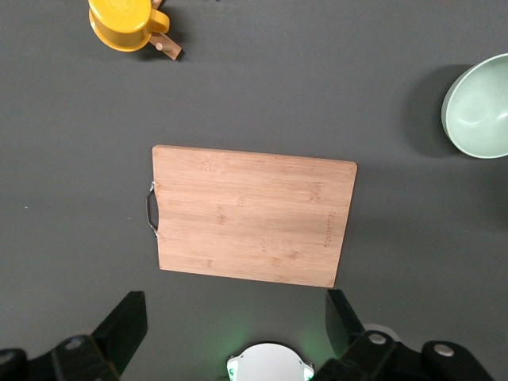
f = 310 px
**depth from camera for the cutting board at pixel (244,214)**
I'd say 52.9 centimetres.

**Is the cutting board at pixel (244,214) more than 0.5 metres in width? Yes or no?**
No

